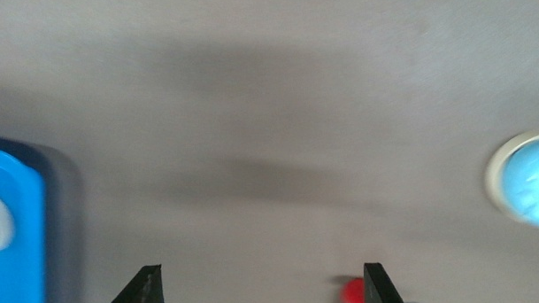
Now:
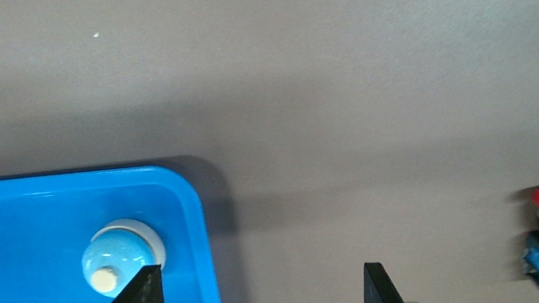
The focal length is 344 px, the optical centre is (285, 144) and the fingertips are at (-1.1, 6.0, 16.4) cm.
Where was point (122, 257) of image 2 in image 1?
out of view
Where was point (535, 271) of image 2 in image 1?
out of view
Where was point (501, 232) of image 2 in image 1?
out of view
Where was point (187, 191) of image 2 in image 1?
[27, 181]
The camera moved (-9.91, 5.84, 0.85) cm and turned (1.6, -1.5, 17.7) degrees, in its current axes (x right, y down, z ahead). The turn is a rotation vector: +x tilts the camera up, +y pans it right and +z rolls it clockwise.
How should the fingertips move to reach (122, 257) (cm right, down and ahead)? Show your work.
Match in image 1: out of view, so can't triangulate
Depth by eye ≈ 26.9 cm
Right of the camera ≈ -12.9 cm
Down from the camera ≈ 8.9 cm
Offset = (right, down, depth) - fingertips = (-12.9, 8.9, 26.9) - (-1.1, 6.0, 16.4) = (-11.8, 2.9, 10.5) cm
Between the fingers? no
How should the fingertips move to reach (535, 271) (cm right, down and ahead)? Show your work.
Match in image 1: out of view, so can't triangulate
Depth by eye ≈ 25.9 cm
Right of the camera ≈ 19.1 cm
Down from the camera ≈ 9.7 cm
Offset = (right, down, depth) - fingertips = (19.1, 9.7, 25.9) - (-1.1, 6.0, 16.4) = (20.2, 3.7, 9.5) cm
Between the fingers? no
